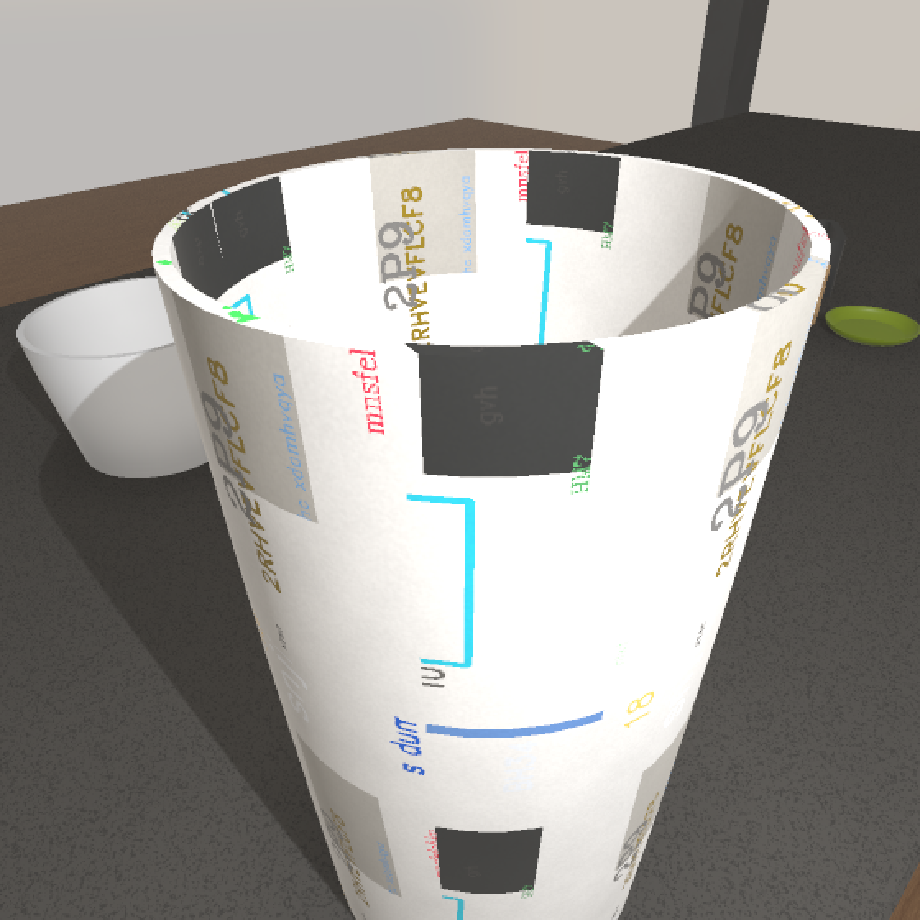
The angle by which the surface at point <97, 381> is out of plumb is 7 degrees.
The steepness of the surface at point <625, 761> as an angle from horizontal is 87 degrees.
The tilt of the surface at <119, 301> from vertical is 6 degrees.
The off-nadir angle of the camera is 56 degrees.
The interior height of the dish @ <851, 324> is 0.7 cm.
